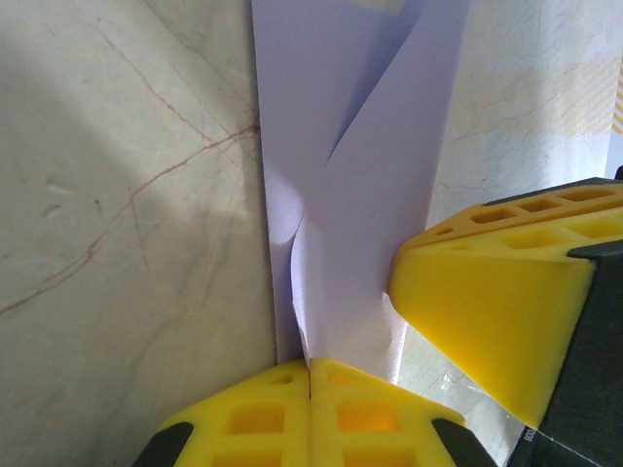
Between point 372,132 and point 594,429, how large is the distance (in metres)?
0.08

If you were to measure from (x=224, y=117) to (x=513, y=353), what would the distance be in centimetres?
7.0

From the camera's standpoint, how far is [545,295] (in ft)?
0.22

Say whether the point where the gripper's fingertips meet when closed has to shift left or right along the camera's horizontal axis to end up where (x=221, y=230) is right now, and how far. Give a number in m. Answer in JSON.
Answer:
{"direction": "left", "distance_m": 0.017}

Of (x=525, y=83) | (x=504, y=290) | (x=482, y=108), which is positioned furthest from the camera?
(x=525, y=83)

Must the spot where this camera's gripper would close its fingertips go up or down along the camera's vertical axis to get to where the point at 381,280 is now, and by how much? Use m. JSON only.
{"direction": "up", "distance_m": 0.023}

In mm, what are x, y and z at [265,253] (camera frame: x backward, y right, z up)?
(-80, -9, -4)

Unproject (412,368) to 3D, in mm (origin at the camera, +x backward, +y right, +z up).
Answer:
(-141, 39, -50)

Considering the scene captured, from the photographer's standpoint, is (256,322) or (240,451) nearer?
(240,451)

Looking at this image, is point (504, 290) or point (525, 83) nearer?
point (504, 290)

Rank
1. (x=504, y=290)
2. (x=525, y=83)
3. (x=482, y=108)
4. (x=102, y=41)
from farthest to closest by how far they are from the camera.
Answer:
1. (x=525, y=83)
2. (x=482, y=108)
3. (x=504, y=290)
4. (x=102, y=41)

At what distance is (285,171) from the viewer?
0.08 m

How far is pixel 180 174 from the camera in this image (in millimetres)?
64

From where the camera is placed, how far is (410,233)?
0.11 metres

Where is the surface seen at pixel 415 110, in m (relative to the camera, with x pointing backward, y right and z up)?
(-0.105, 0.030, 0.034)

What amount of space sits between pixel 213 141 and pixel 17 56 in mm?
29

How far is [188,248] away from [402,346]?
3.25 inches

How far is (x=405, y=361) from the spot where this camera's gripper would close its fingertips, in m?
0.06

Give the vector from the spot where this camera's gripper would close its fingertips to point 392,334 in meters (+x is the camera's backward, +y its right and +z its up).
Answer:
(-0.019, 0.025, 0.006)

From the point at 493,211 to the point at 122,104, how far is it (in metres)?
0.09

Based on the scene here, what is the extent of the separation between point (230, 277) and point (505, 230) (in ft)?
0.21

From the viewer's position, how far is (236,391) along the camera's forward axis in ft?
0.24

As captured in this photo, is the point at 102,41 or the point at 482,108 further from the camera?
the point at 482,108

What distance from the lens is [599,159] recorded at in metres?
0.38

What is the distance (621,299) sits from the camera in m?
0.06

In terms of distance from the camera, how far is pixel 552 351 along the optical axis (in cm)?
6.9

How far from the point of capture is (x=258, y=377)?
79mm
